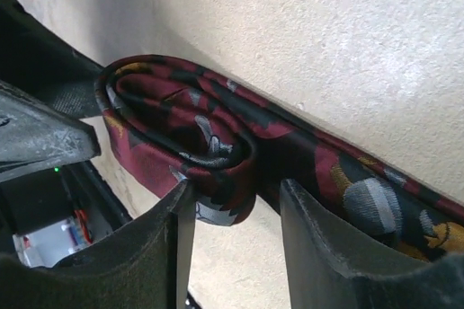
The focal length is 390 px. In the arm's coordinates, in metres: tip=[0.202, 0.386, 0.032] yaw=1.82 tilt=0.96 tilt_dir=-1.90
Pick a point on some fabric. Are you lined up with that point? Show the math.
Fabric: pixel (196, 130)
Going straight down, the gripper lands at: (237, 186)
Offset right in the image ≈ -0.024 m
Offset up in the image ≈ 0.016 m
Image right, in the arm's axes = (cos(yaw), sin(yaw)) = (cos(1.82), sin(1.82)) = (-0.247, 0.969)
Image up, in the arm's axes = (-sin(yaw), cos(yaw)) = (-0.969, -0.247)
Move = offset right × image right + offset up × image up = -0.024 × (-0.247, 0.969) + 0.016 × (-0.969, -0.247) = (-0.010, -0.027) m
Target = tip + move = (0.202, 0.386) + (-0.010, -0.027) = (0.192, 0.359) m
Distance to move = √((-0.010)² + (-0.027)²) = 0.029 m
Lined up (within 0.02 m)? 0.029 ≥ 0.02, so no
